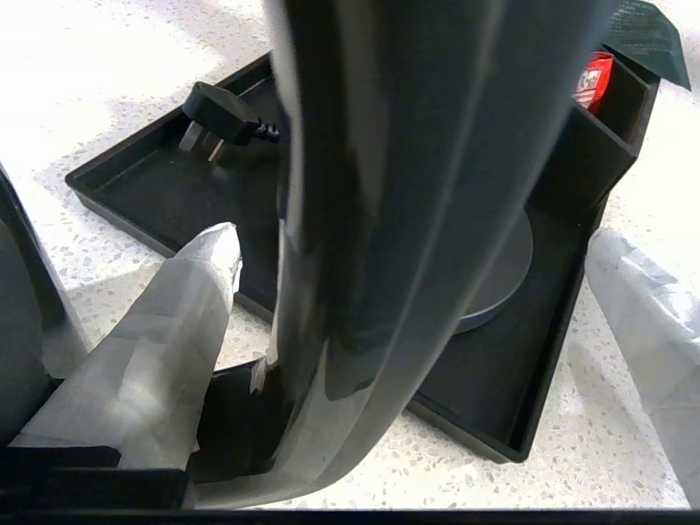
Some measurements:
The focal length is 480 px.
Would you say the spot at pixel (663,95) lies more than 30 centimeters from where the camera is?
Yes
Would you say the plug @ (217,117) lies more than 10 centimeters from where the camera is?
Yes
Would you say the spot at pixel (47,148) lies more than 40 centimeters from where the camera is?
No
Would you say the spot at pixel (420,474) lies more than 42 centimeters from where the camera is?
No
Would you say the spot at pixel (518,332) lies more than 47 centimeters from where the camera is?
No
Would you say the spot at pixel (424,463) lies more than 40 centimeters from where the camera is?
No
